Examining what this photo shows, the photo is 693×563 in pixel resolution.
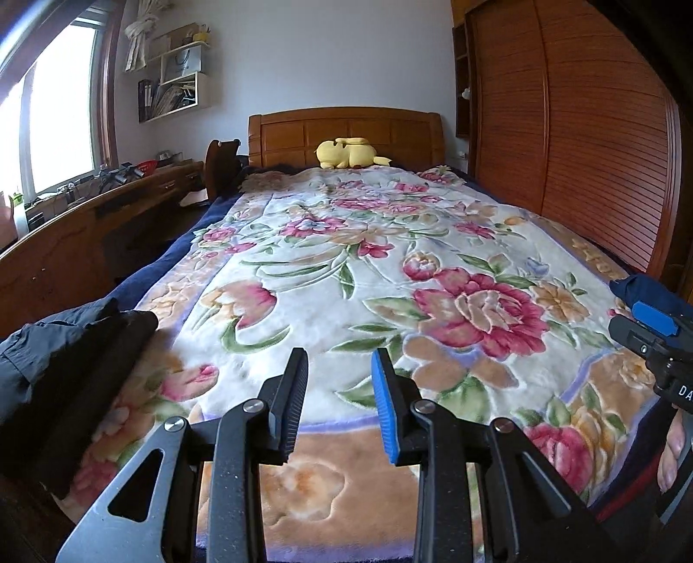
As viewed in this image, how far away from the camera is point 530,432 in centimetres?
22.5

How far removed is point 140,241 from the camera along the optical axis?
109.7 centimetres

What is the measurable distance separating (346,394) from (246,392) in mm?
120

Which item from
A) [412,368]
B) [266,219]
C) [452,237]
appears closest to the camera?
[412,368]

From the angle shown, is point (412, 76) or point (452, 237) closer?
point (452, 237)

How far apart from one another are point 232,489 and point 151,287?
612 millimetres

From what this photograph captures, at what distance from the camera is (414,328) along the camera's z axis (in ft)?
1.30

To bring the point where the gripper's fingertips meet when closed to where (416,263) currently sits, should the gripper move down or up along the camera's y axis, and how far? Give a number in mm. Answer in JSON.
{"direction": "up", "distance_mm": 93}

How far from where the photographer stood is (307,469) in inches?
8.82

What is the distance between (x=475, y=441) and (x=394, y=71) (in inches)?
84.00

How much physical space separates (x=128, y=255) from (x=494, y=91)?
7.052ft

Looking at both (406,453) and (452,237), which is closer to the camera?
(406,453)

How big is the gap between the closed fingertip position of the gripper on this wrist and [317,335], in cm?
25.4

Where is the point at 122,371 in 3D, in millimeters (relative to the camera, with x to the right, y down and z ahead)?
(-317, 117, 280)

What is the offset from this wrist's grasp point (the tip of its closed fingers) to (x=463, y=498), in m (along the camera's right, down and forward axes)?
(0.030, 0.016, -0.085)

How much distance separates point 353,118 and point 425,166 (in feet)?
1.99

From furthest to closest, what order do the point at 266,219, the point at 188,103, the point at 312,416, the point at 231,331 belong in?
the point at 188,103
the point at 266,219
the point at 231,331
the point at 312,416

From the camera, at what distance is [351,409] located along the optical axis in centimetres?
28.2

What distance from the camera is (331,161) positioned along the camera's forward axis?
146.3 cm

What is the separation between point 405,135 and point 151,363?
1.91 metres

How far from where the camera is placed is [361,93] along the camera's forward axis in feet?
4.96

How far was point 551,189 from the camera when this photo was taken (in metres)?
0.82

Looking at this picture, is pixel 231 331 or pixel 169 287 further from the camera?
pixel 169 287

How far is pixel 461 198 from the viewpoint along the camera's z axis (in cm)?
99.6

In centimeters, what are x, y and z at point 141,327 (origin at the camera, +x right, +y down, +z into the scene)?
(-32.3, 5.9, 34.5)

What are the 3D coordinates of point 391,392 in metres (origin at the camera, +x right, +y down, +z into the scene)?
(0.019, 0.038, 0.094)

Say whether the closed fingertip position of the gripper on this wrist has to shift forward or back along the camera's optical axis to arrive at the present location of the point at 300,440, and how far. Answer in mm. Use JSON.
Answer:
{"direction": "forward", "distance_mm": 122}
